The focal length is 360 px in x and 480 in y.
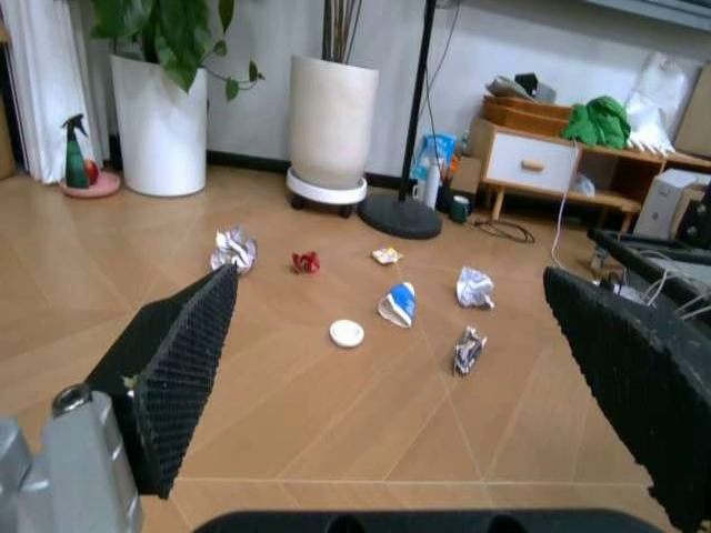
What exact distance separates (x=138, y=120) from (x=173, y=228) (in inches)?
15.60

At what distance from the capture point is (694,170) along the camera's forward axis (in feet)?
6.677

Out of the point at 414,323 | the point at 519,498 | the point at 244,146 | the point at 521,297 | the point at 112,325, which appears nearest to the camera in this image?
the point at 519,498

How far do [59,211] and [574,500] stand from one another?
1728 mm

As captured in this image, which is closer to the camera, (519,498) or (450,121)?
(519,498)

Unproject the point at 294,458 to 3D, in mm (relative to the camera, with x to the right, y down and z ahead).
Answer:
(-109, 275, 689)

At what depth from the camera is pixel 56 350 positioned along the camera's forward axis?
2.630 ft

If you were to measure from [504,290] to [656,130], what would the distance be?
1.527m

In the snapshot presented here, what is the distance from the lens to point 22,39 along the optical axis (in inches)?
51.62

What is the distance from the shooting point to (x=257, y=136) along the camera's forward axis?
2015mm

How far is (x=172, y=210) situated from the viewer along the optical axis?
4.822ft

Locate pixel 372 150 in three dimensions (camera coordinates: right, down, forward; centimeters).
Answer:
(12.8, -52.6, 211.1)

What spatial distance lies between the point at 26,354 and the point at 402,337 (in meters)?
0.909

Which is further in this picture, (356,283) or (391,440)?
(356,283)

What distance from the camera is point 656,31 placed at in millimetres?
2060

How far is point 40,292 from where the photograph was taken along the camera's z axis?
944 millimetres

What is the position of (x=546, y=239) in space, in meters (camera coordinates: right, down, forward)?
(1.043, -0.119, 1.893)

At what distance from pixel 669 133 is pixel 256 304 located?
2.697 metres

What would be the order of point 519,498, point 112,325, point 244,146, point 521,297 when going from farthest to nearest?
1. point 244,146
2. point 521,297
3. point 112,325
4. point 519,498

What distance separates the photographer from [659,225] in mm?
1856

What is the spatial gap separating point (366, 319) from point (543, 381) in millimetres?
516

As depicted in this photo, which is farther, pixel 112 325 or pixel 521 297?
pixel 521 297

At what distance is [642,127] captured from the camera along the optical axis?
2.074 m
